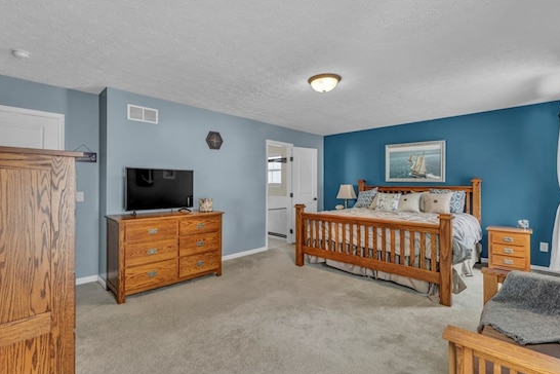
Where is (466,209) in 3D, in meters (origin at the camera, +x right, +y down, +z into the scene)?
(2.88, 0.35, 4.54)

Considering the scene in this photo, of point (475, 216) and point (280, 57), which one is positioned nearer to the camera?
point (280, 57)

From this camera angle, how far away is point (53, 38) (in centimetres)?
225

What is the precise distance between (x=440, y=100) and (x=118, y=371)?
4.36 metres

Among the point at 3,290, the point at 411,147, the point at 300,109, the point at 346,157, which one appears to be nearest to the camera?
the point at 3,290

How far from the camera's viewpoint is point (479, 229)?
166 inches

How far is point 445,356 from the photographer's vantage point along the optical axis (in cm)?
199

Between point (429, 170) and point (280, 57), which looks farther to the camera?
point (429, 170)

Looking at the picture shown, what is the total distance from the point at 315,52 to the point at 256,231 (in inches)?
126

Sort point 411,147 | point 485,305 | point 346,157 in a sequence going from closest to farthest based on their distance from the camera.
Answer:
point 485,305, point 411,147, point 346,157

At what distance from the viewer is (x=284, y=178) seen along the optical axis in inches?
244

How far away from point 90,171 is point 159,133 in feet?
3.01

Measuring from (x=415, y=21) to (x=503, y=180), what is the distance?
134 inches

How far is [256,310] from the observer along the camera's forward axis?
107 inches

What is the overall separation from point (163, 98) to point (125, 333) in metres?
2.71

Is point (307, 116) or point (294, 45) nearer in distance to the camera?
point (294, 45)

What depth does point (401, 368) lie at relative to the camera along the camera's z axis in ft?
6.14

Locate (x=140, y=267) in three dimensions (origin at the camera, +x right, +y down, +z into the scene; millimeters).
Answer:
(-1473, 849, 3038)

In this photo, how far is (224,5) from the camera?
185 cm

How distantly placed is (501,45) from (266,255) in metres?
3.85

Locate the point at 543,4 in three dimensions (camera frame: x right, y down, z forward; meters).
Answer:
(1.62, -1.12, 1.85)

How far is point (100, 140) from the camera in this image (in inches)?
140

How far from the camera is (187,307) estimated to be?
278 cm
